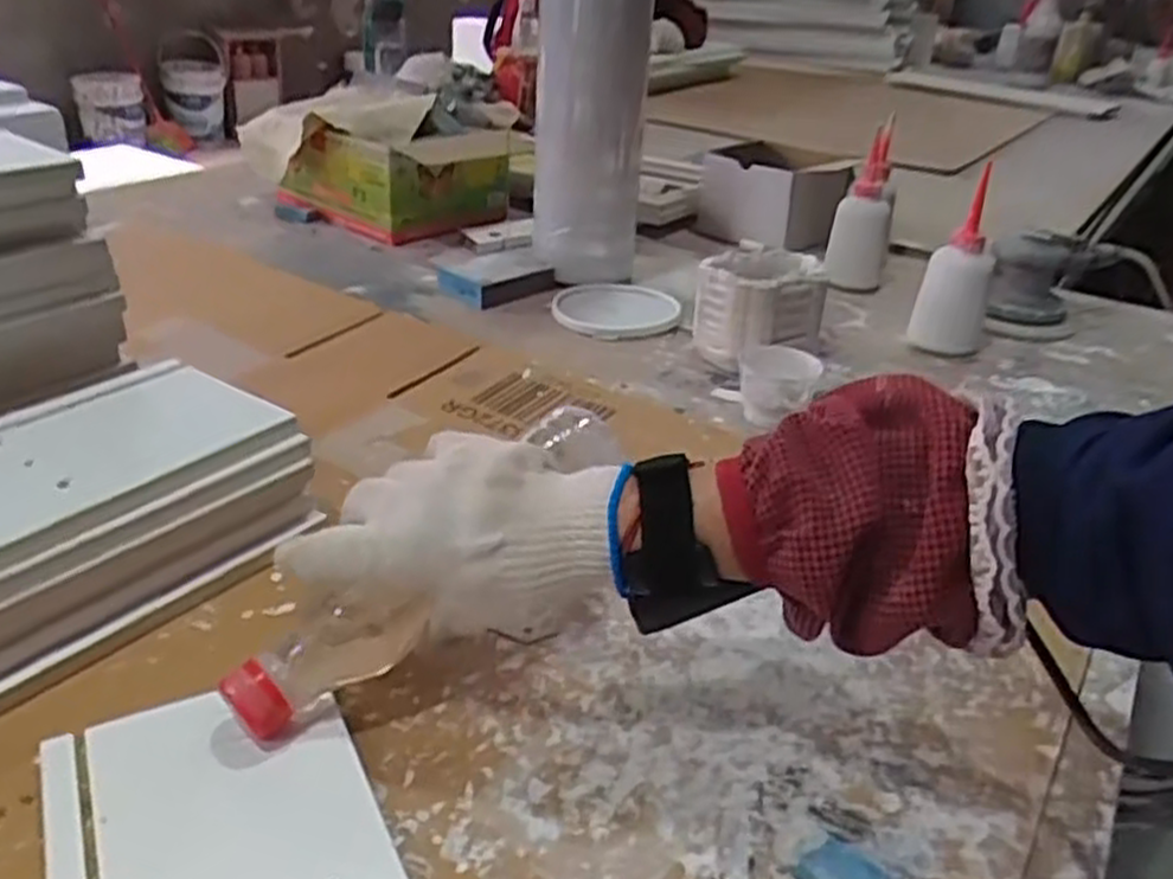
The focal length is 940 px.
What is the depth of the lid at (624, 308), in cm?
92.5
